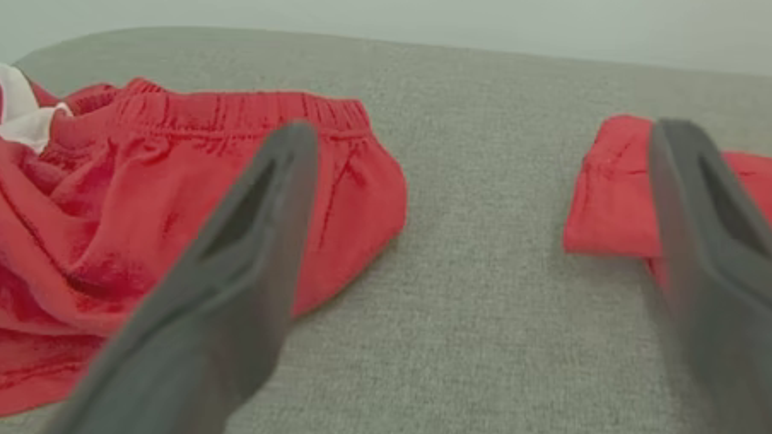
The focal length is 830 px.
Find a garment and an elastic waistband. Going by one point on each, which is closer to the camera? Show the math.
Garment: at (12, 214), depth ≈ 26.4 cm
Elastic waistband: at (149, 108), depth ≈ 29.2 cm
Depths: 26.4 < 29.2
Closer: garment
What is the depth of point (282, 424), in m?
0.259
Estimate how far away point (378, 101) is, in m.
0.438
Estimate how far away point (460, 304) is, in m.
0.303
